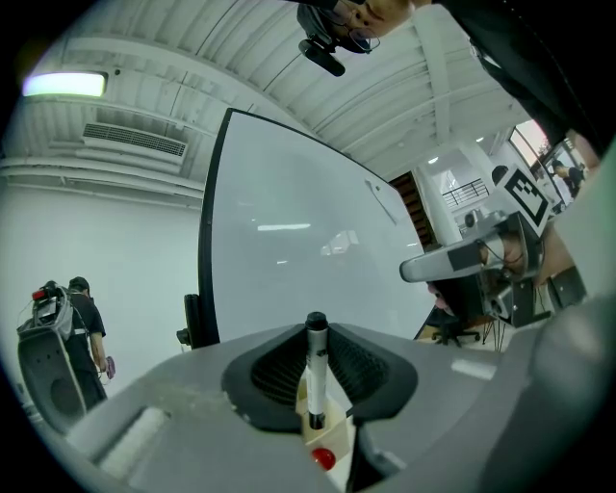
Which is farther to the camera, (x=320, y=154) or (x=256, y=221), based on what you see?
(x=320, y=154)

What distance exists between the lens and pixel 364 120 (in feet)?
4.323

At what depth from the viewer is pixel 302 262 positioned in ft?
0.977

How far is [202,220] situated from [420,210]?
3.473 meters

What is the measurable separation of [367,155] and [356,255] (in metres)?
2.095

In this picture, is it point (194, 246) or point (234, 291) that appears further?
point (194, 246)

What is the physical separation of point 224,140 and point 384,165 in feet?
7.682

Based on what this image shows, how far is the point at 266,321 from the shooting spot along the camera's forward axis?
0.711ft

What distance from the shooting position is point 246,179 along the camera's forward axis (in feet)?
0.931

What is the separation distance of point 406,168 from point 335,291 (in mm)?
2493

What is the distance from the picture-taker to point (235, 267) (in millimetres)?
217

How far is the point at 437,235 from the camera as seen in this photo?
279.4 centimetres

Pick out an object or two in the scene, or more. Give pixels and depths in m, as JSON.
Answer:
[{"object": "black cap", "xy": [317, 321], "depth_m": 0.097}]

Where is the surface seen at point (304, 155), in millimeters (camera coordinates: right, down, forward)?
(-18, -313, 439)

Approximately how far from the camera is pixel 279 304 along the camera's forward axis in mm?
240

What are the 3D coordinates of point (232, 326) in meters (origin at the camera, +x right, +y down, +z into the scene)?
(-0.113, 0.115, 0.184)

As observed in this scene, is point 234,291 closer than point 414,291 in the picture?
Yes

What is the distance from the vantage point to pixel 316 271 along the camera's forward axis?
310 millimetres
